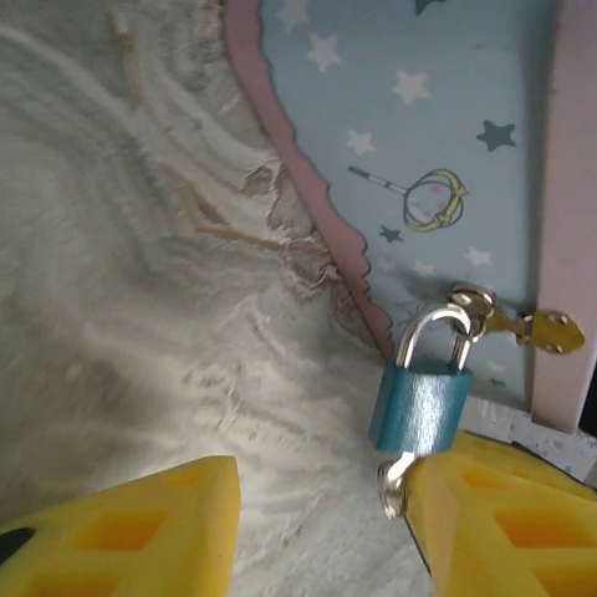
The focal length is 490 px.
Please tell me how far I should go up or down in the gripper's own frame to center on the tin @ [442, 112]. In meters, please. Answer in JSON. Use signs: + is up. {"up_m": 0.06}
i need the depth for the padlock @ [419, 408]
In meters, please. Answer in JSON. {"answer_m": 0.13}
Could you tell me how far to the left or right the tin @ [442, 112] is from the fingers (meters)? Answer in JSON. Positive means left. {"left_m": -0.02}
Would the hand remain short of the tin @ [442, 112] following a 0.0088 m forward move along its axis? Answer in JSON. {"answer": true}
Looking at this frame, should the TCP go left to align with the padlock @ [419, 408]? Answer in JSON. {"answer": false}
